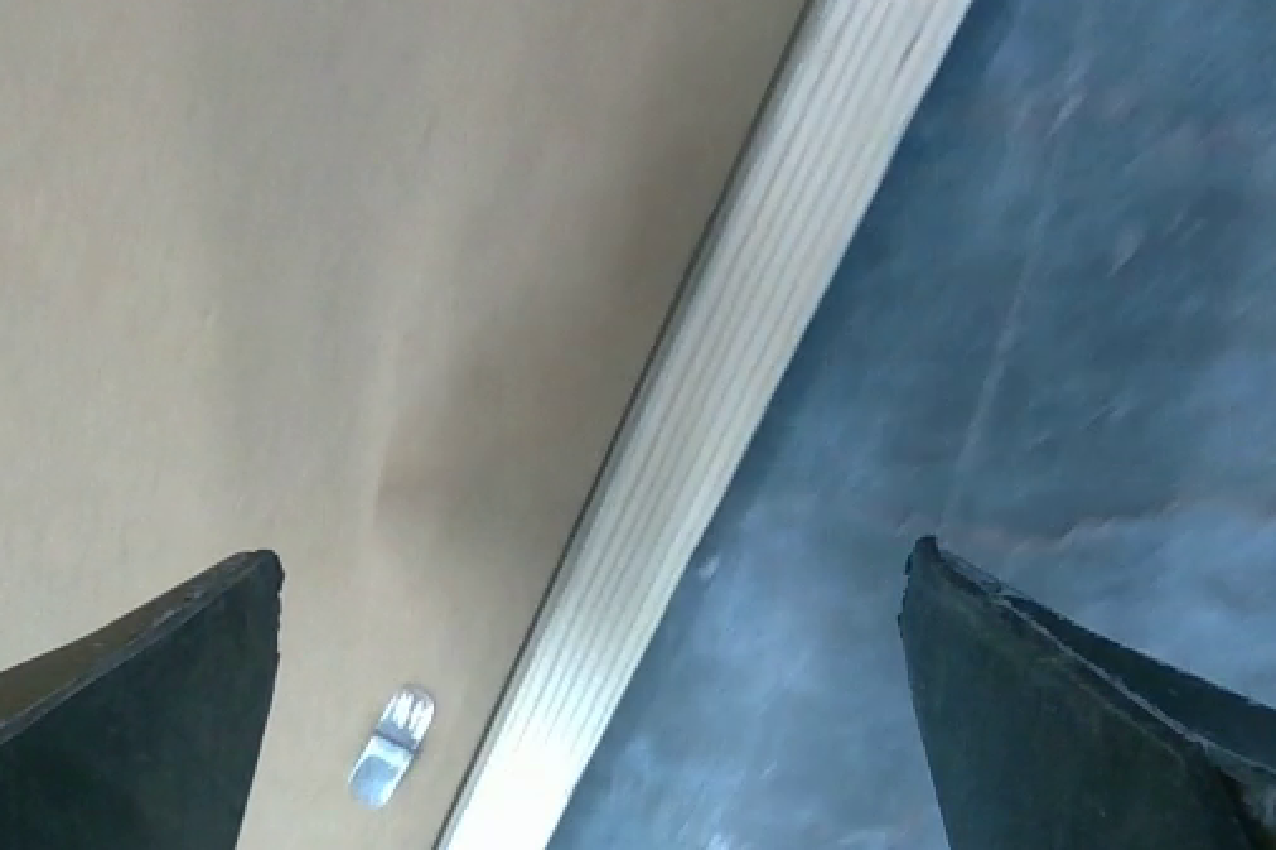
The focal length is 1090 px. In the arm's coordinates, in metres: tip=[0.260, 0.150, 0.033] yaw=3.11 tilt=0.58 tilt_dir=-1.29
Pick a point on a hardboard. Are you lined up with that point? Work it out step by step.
Hardboard: pixel (134, 180)
Spot straight below the gripper: (623, 502)
Error right in the picture: about -0.076 m
Error up in the picture: about 0.050 m
Picture right, in the arm's axes = (cos(yaw), sin(yaw)) = (cos(3.11), sin(3.11)) = (-1.000, 0.032)
Picture up, in the arm's axes = (-sin(yaw), cos(yaw)) = (-0.032, -1.000)
Move = error right * picture right + error up * picture up = -0.076 * (-1.000, 0.032) + 0.050 * (-0.032, -1.000) = (0.074, -0.052) m
Target = tip + move = (0.260, 0.150) + (0.074, -0.052) = (0.334, 0.098) m
Distance to move = sqrt(0.074^2 + (-0.052)^2) = 0.090 m
Lined up (within 0.02 m)? 0.090 >= 0.02, so no
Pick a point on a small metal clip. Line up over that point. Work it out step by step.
Small metal clip: pixel (407, 712)
Spot straight below the gripper: (623, 502)
Error right in the picture: about -0.040 m
Error up in the picture: about -0.044 m
Picture right, in the arm's axes = (cos(yaw), sin(yaw)) = (cos(3.11), sin(3.11)) = (-1.000, 0.032)
Picture up, in the arm's axes = (-sin(yaw), cos(yaw)) = (-0.032, -1.000)
Move = error right * picture right + error up * picture up = -0.040 * (-1.000, 0.032) + (-0.044) * (-0.032, -1.000) = (0.041, 0.043) m
Target = tip + move = (0.260, 0.150) + (0.041, 0.043) = (0.301, 0.193) m
Distance to move = sqrt(0.041^2 + 0.043^2) = 0.059 m
Lined up before the move (within 0.02 m)? 0.059 >= 0.02, so no
